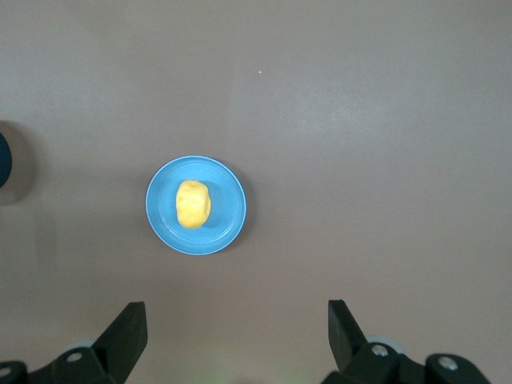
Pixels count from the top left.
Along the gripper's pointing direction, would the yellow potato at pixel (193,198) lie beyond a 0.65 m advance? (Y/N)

N

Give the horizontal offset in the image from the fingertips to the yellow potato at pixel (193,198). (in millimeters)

left: 103

